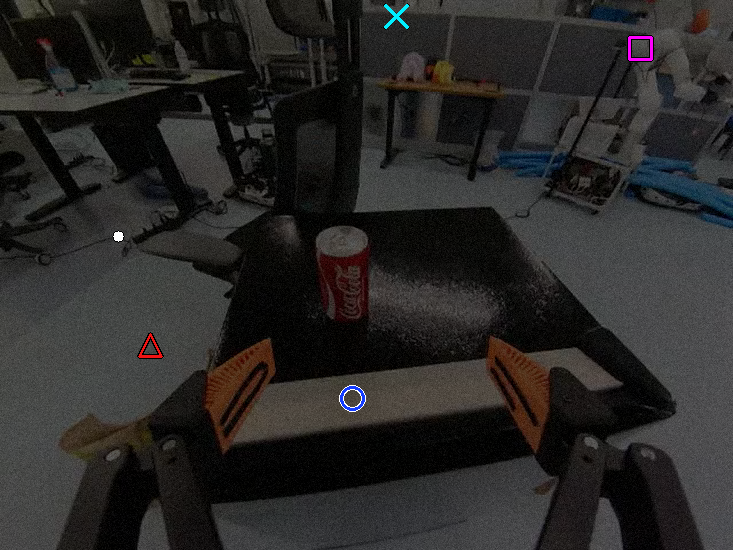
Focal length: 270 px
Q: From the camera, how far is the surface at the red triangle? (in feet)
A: 4.0 ft.
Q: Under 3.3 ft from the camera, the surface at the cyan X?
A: No.
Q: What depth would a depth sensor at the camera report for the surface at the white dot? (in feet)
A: 5.9 ft.
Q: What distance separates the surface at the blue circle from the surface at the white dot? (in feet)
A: 7.6 ft.
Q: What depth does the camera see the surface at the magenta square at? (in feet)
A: 5.4 ft.
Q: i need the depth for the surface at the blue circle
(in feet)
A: 0.9 ft.
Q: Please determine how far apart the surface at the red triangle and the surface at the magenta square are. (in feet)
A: 10.7 ft.
